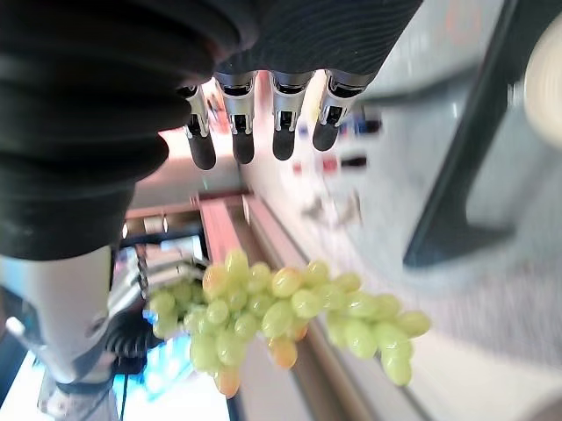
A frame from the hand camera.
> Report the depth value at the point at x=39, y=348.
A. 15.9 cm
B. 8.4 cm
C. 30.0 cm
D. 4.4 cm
B. 8.4 cm
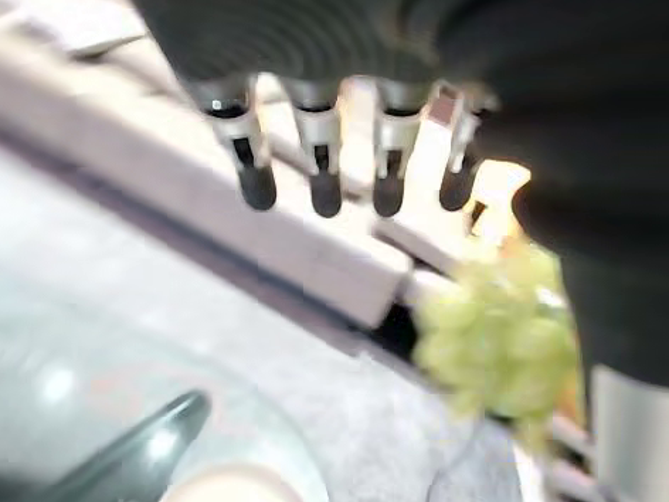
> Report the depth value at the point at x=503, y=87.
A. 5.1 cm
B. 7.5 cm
B. 7.5 cm
